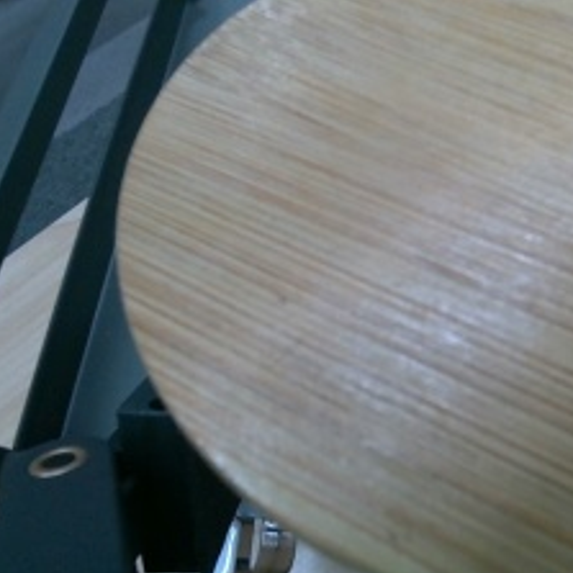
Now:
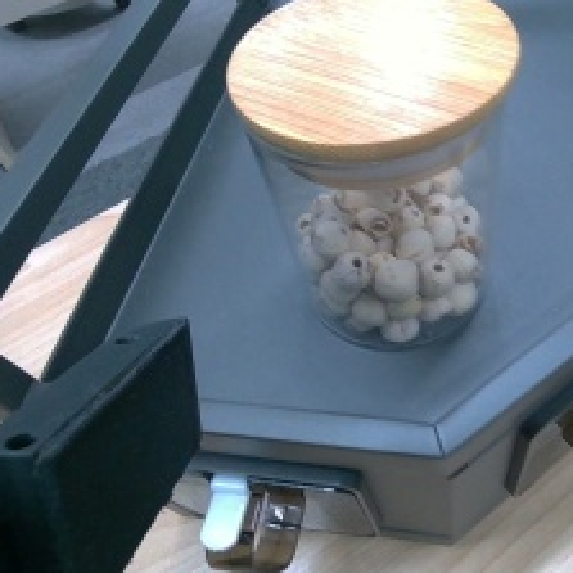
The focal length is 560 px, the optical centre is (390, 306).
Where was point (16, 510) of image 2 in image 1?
on the gripper
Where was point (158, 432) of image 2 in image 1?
on the gripper
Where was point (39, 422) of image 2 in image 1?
on the gripper
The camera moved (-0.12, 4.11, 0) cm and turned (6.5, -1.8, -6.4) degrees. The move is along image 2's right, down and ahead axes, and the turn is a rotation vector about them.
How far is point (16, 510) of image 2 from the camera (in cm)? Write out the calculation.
In image 1: it moves with the camera, so can't triangulate
Estimated depth ≈ 5.8 cm
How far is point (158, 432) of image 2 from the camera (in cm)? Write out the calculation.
In image 1: it moves with the camera, so can't triangulate
Estimated depth ≈ 8.0 cm
